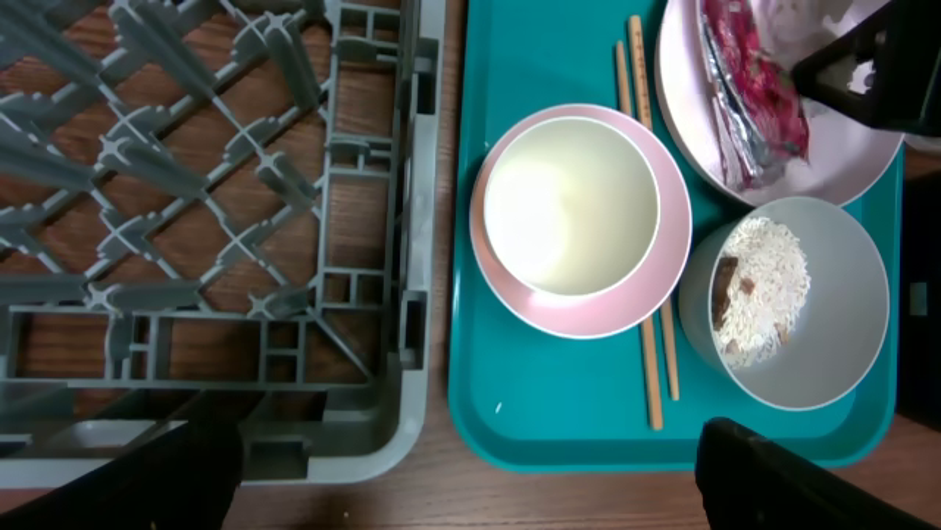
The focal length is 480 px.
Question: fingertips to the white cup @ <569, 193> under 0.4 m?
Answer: yep

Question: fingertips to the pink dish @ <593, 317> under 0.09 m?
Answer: nope

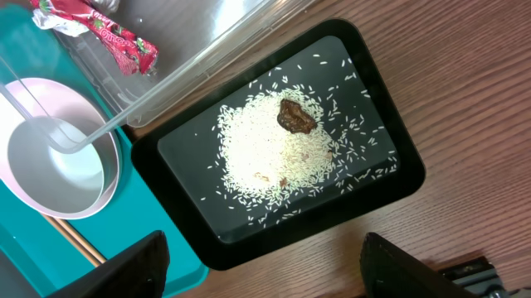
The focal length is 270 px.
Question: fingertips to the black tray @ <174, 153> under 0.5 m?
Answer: yep

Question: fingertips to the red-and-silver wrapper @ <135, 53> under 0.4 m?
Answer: yep

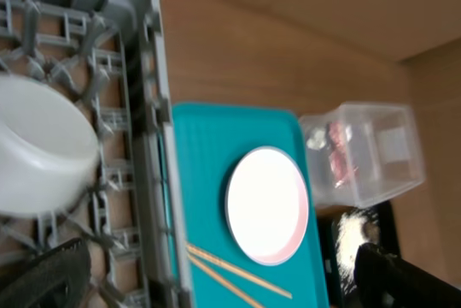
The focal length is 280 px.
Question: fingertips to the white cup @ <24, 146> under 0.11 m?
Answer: nope

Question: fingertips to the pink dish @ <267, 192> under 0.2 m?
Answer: nope

